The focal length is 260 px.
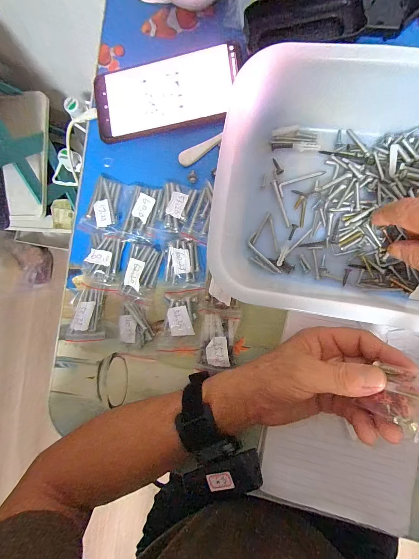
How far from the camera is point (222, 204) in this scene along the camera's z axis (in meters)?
0.216

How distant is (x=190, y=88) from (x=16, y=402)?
1.135 meters

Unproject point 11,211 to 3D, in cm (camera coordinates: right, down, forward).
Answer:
(-40.6, -13.9, 53.3)

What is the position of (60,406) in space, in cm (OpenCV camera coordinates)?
(-17.9, 15.3, 31.2)

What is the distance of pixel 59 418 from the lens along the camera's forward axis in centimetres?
31.1

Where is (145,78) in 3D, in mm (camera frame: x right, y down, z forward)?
(-71, -220, 285)

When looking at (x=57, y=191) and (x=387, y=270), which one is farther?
(x=57, y=191)

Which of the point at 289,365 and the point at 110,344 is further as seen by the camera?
the point at 110,344

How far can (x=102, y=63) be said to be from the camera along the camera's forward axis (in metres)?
0.297

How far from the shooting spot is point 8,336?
87.3cm

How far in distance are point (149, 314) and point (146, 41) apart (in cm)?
30.7

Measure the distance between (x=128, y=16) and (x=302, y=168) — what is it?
259 millimetres

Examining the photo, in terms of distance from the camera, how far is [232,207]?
265mm

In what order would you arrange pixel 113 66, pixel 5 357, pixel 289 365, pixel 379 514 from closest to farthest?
pixel 289 365, pixel 379 514, pixel 113 66, pixel 5 357

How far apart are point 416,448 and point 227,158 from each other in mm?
324

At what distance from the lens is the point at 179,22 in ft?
0.934

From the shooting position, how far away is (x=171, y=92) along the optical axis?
0.918 feet

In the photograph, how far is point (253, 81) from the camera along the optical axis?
0.722 ft

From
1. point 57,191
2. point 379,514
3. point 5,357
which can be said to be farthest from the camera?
point 5,357

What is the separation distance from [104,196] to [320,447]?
0.353 m

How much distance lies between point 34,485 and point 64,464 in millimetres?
28

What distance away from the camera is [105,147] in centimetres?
29.5
